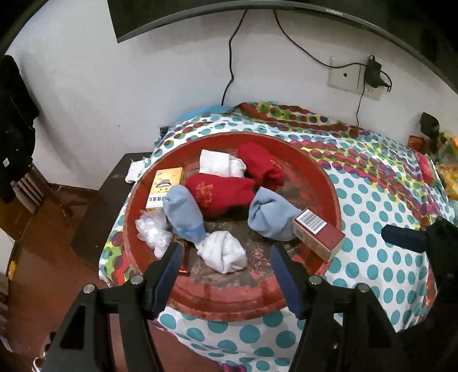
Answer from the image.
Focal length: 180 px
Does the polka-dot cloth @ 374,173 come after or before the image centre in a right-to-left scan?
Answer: before
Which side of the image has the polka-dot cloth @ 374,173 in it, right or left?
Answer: right
